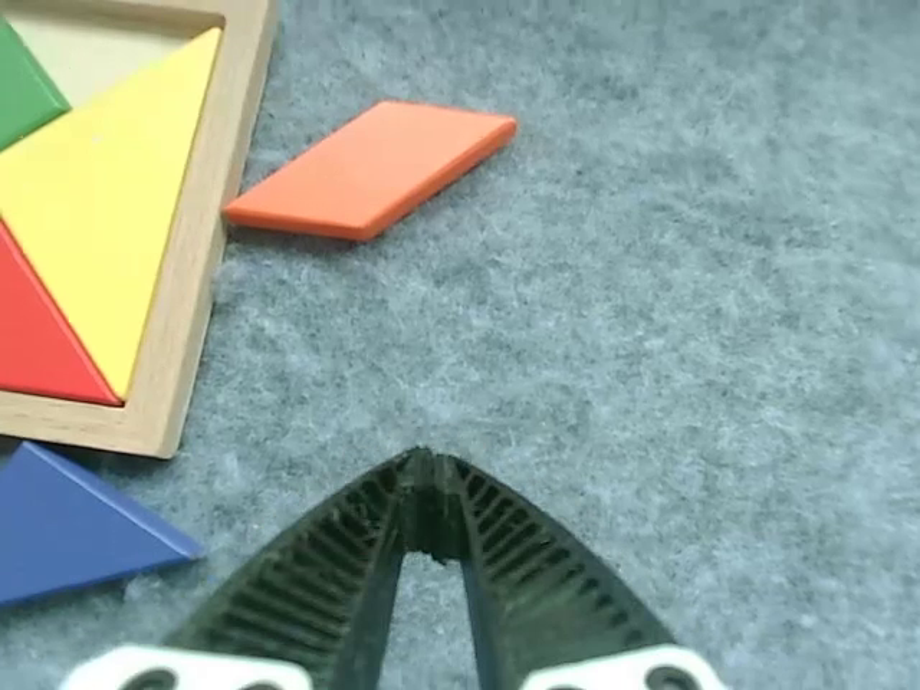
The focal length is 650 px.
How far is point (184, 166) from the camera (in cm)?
15.7
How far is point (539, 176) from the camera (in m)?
0.169
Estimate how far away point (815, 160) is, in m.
0.173
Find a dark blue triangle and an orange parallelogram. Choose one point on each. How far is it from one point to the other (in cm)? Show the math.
Dark blue triangle: pixel (65, 525), depth ≈ 13.9 cm
Orange parallelogram: pixel (370, 167), depth ≈ 15.8 cm
Difference across the image ≈ 10.2 cm
Depth difference = 15.8 − 13.9 = 1.9 cm
Total distance = √(difference across the image² + depth difference²) = √(10.2² + 1.9²) = 10.4 cm
